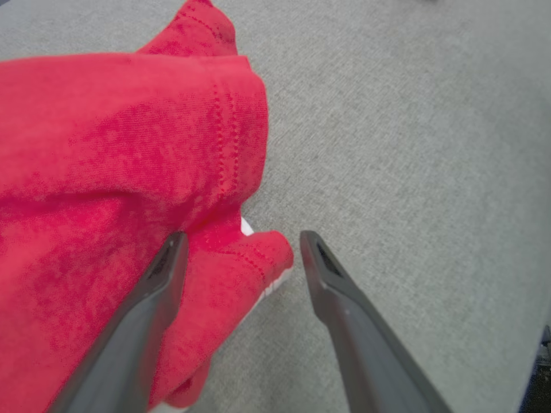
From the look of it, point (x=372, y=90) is 18 cm from the camera.
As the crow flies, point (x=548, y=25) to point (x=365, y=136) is 25 cm.
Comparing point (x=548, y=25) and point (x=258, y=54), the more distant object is point (x=548, y=25).
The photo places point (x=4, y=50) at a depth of 17 cm.
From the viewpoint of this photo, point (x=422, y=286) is 13 cm away.
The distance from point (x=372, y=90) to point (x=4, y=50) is 24 cm.
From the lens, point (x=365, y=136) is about 16 cm away.
